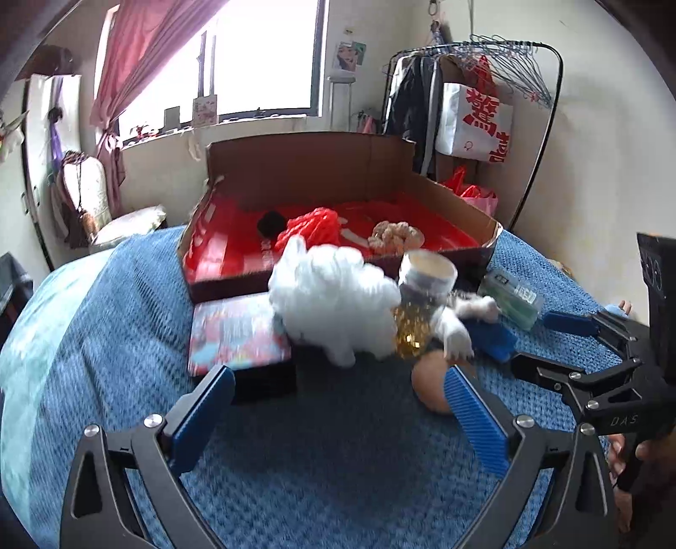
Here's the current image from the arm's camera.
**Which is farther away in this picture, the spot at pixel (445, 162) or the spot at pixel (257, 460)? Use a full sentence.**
In terms of distance to the camera, between the spot at pixel (445, 162) and the spot at pixel (257, 460) the larger belongs to the spot at pixel (445, 162).

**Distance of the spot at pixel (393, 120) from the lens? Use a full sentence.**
The estimated depth of the spot at pixel (393, 120) from the camera is 932 millimetres.

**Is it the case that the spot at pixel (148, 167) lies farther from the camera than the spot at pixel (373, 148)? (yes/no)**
yes

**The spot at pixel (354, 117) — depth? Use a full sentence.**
From the viewpoint of this photo, the spot at pixel (354, 117) is 1489 millimetres away.

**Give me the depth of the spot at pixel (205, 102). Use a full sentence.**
The distance from the camera to the spot at pixel (205, 102) is 1234 millimetres.

